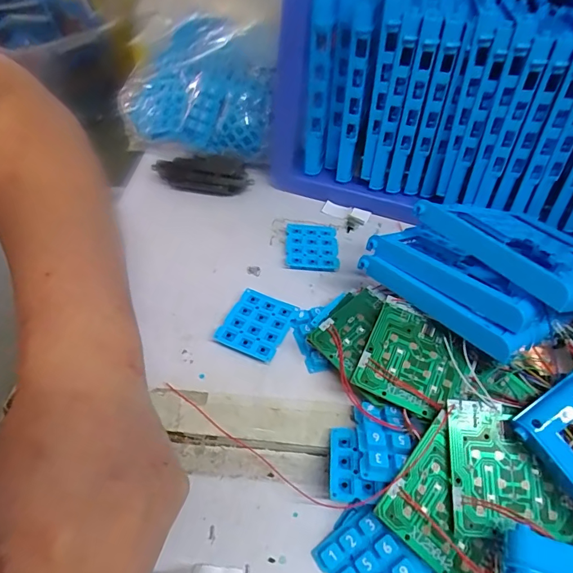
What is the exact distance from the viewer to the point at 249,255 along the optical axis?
39.3 centimetres

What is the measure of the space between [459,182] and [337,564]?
1.178 ft

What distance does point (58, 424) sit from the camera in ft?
0.55

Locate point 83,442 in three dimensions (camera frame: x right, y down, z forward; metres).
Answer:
(-0.082, 0.063, 0.165)

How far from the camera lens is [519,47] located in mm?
339

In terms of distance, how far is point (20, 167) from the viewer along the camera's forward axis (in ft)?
0.78

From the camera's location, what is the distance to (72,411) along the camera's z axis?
173mm

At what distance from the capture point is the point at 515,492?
24.2 centimetres

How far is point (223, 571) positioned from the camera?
0.780 feet

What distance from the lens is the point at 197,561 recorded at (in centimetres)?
24.1

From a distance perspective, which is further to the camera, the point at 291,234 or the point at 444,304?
the point at 291,234

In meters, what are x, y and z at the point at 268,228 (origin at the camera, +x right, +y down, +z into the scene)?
(-0.019, -0.060, 0.427)

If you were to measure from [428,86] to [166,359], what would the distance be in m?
0.33

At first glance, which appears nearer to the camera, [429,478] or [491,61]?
[429,478]

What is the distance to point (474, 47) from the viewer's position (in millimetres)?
346

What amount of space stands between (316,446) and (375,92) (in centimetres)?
31.6

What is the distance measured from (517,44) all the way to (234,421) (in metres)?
0.37

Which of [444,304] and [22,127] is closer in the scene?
[22,127]

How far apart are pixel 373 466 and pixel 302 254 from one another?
0.21 meters

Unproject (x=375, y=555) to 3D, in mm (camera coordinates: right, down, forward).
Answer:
(51, 156, 238)

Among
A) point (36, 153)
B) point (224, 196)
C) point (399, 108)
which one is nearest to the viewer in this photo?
point (36, 153)

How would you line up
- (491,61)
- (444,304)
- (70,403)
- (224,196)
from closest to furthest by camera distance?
1. (70,403)
2. (444,304)
3. (491,61)
4. (224,196)

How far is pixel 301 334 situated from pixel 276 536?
143 mm
